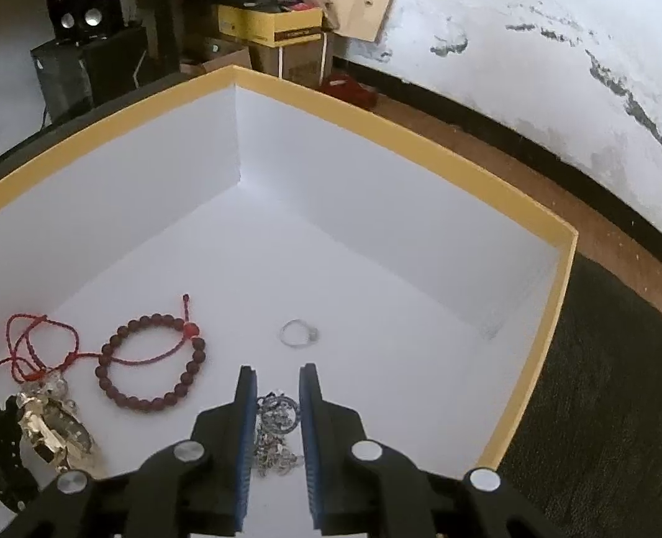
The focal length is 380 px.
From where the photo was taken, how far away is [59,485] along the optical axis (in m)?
0.054

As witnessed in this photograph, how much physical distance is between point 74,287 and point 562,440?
0.349 m

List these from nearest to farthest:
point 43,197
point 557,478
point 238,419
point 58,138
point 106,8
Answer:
1. point 238,419
2. point 43,197
3. point 557,478
4. point 58,138
5. point 106,8

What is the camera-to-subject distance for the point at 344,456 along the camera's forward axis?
0.254 ft

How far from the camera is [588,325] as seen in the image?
27.2cm

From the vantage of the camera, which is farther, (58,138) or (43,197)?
(58,138)

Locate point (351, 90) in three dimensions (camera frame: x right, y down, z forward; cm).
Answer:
(9.1, -65.5, 129.4)

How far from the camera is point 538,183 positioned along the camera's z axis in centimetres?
125.4

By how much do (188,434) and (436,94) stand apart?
1.516 m

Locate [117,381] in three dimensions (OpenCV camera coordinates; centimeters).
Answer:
(-12.2, 6.5, 18.9)

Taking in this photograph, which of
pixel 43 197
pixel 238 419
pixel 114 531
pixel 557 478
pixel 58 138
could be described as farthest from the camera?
pixel 58 138

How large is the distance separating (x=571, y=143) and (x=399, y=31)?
0.780 meters

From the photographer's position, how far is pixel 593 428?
0.692 feet

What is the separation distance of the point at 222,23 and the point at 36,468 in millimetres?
1348

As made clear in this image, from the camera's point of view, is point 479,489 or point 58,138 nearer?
point 479,489

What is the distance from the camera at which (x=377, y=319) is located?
239 mm

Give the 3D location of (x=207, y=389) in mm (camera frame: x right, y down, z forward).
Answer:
(-67, 67, 196)

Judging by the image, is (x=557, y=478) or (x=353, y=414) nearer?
(x=353, y=414)

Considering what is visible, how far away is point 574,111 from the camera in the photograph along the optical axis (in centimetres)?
108.0

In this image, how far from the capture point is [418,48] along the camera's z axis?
1286 millimetres

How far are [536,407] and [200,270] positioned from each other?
24.8 cm

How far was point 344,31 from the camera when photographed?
1.225 meters

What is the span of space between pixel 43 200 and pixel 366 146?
0.615 ft
